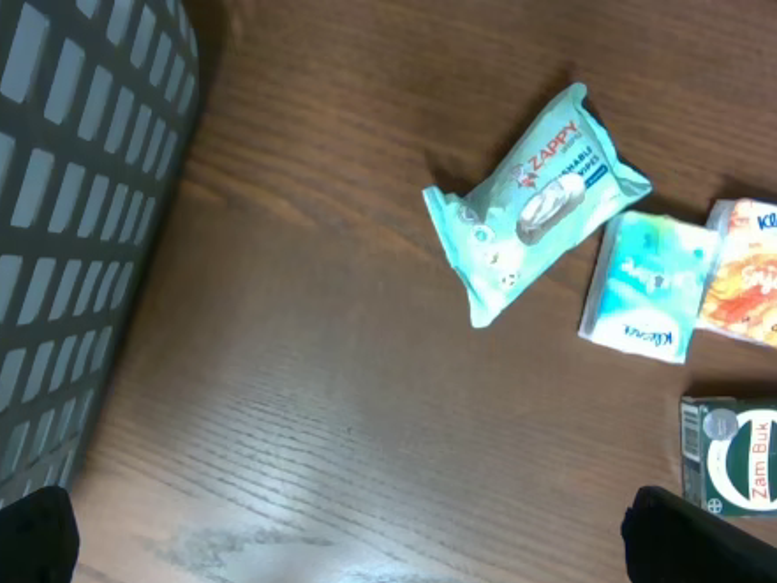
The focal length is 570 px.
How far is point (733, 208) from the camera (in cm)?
30.2
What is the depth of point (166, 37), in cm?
25.6
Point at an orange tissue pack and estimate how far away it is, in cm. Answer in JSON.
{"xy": [756, 305], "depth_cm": 29.8}
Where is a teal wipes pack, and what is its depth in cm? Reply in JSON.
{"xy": [561, 185], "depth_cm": 29.6}
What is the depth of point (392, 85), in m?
0.34
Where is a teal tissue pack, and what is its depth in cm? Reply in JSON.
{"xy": [659, 249], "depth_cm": 30.2}
